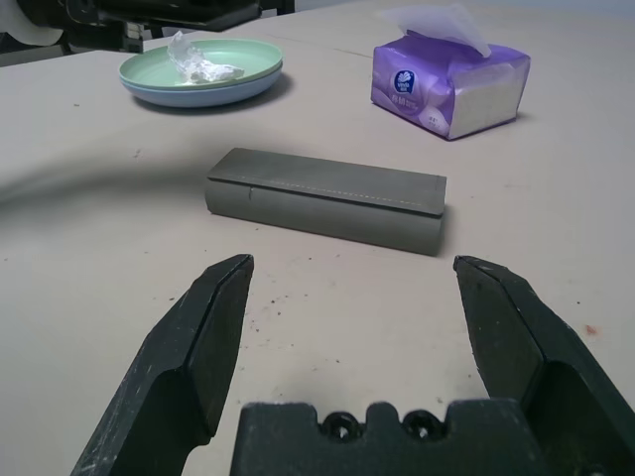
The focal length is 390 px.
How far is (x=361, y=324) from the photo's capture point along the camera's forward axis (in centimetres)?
18.7

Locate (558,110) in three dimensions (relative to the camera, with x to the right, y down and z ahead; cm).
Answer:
(25.9, -13.5, 41.0)

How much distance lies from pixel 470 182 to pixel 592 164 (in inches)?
4.54

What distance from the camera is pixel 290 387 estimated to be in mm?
160

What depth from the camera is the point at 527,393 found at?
0.081 meters

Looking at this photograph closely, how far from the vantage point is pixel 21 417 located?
0.487 ft

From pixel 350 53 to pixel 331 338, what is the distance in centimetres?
52.7

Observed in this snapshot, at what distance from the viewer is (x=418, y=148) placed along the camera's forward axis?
33.8 cm

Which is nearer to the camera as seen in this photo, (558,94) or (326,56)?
(558,94)

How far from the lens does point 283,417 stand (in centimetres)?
6.1

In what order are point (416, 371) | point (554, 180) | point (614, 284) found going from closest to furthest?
1. point (416, 371)
2. point (614, 284)
3. point (554, 180)

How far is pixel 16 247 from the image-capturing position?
230 millimetres

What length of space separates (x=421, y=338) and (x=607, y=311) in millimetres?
98

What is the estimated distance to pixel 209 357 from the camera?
87mm

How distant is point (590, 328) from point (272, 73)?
37.1 centimetres

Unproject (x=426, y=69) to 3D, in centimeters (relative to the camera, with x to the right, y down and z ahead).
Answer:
(10.1, -15.1, 34.7)

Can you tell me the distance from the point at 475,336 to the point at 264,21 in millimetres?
867

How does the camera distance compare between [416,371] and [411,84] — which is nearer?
[416,371]

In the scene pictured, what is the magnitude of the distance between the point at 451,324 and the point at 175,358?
0.145m

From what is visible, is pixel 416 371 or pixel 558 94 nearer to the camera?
pixel 416 371

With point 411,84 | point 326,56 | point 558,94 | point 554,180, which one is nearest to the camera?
point 554,180

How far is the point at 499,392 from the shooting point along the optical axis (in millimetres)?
92

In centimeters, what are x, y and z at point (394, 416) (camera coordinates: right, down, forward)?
(1.3, 2.8, 6.1)
